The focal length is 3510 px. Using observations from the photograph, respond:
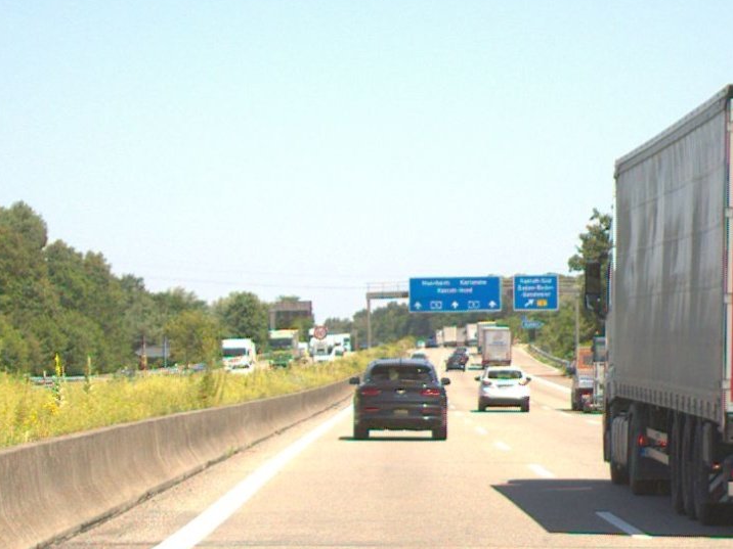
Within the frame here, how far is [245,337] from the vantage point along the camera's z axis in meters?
63.1

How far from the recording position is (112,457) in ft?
111

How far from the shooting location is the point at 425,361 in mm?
72561

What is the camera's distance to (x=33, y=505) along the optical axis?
88.9 feet

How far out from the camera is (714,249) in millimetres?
35681

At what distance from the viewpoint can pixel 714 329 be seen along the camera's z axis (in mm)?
35028

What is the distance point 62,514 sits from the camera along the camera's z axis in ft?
92.9

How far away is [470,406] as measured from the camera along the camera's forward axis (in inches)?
2842

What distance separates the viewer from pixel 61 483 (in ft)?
96.4
